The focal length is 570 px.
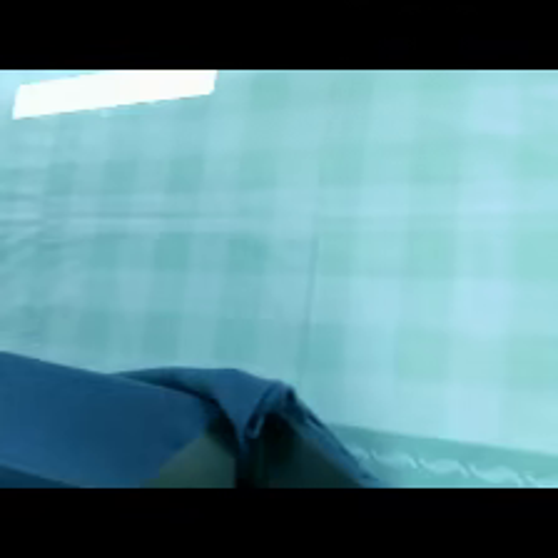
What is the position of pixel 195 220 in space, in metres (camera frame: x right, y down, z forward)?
(-0.045, -0.087, 0.552)

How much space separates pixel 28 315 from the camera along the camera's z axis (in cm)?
61.7

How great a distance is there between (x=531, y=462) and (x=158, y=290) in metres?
0.345

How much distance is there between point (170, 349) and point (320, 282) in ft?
0.506

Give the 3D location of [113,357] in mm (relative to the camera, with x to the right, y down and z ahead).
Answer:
(-126, 47, 560)

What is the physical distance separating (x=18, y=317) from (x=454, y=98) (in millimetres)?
481

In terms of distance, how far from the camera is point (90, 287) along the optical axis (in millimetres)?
588

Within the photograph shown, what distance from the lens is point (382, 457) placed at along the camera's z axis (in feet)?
1.414

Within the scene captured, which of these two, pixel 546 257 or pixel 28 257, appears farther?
pixel 28 257

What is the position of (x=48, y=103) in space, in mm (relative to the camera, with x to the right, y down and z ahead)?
(-226, -241, 667)

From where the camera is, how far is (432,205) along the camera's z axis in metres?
0.462

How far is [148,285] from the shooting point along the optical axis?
1.836ft

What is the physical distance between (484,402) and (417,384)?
0.158ft

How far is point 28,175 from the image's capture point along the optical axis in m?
0.658

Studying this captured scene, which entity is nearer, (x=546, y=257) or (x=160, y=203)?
(x=546, y=257)

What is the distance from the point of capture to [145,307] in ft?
1.823

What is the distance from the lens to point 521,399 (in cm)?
40.3

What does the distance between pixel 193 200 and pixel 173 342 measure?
141 millimetres

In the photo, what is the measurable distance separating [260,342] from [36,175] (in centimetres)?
34.8

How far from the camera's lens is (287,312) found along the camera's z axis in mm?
493
